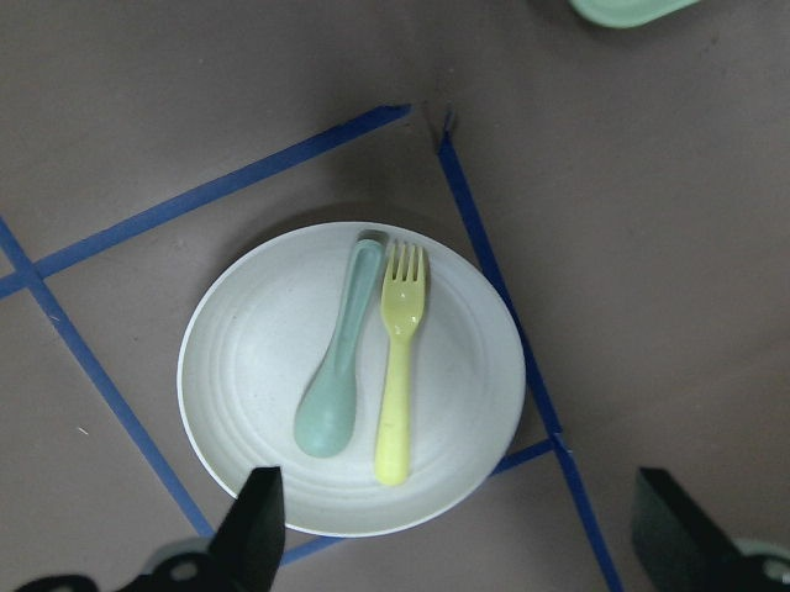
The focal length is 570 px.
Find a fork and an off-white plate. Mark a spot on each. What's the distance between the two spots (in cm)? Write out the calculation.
Fork: at (404, 276), depth ~ 30.4 cm
Off-white plate: at (259, 332), depth ~ 31.2 cm
Offset across the image ~ 8.4 cm
Depth offset = 31.2 - 30.4 = 0.8 cm
Straight-line distance = sqrt(offset across the image**2 + depth offset**2) = sqrt(8.4**2 + 0.8**2) = 8.4 cm
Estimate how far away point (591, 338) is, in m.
0.34
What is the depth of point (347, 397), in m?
0.33
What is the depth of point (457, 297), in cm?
32.2
